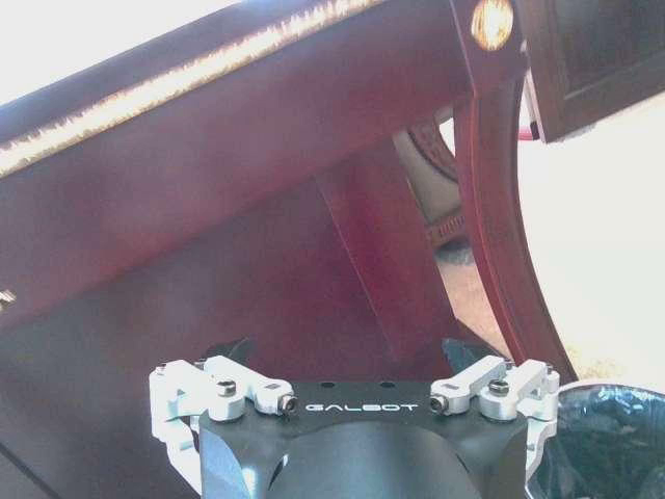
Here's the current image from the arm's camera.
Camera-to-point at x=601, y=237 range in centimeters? 119.5
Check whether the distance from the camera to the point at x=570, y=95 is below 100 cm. Nope.
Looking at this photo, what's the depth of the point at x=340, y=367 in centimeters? 95.9
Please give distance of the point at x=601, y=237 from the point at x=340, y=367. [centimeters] 87.5
